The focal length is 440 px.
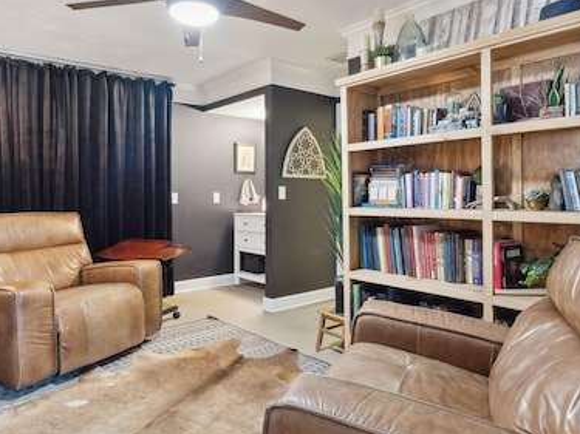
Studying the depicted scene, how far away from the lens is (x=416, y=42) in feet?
8.01

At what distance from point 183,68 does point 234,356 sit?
2.80 metres

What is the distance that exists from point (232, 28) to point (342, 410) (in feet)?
9.58

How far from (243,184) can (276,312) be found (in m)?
1.91

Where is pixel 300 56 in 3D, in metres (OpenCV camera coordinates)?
(0.09, -1.45, 3.89)

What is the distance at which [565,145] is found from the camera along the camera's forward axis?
6.82 feet

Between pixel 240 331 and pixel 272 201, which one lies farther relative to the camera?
pixel 272 201

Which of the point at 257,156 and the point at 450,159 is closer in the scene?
the point at 450,159

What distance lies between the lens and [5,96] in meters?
3.63

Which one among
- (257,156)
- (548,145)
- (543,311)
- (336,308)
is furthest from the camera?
(257,156)

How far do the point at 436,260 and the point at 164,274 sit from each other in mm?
2747

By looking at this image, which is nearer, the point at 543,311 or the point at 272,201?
the point at 543,311

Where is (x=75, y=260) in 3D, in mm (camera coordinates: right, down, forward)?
(-1607, 318, 3287)

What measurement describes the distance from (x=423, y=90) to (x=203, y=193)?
3080 millimetres

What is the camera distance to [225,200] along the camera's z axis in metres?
5.28

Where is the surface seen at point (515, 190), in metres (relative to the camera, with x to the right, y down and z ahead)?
(1.15, -0.14, 2.22)

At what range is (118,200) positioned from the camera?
4.27 metres

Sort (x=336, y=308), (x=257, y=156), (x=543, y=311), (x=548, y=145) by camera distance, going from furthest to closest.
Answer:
(x=257, y=156) > (x=336, y=308) > (x=548, y=145) > (x=543, y=311)

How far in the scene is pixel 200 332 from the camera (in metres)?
3.44

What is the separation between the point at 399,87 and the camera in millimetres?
2713

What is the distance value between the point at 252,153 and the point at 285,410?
4.64 metres

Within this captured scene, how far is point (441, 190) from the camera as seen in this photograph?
2349mm

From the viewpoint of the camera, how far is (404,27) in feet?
8.21
